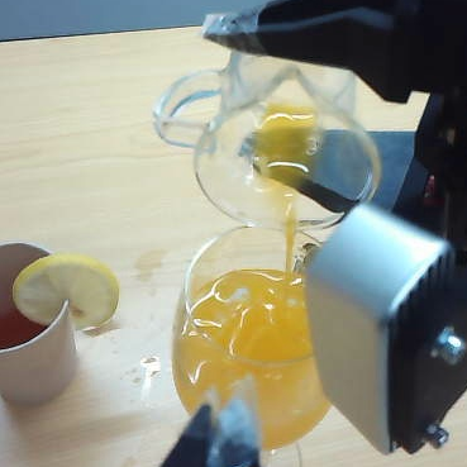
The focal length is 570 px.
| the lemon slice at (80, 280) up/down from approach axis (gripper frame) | 12.1 centimeters down |
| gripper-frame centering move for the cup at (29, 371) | 13.5 centimeters left, 17.3 centimeters down |
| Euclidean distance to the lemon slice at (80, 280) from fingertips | 25.5 centimeters |
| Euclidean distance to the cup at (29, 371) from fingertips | 28.5 centimeters |
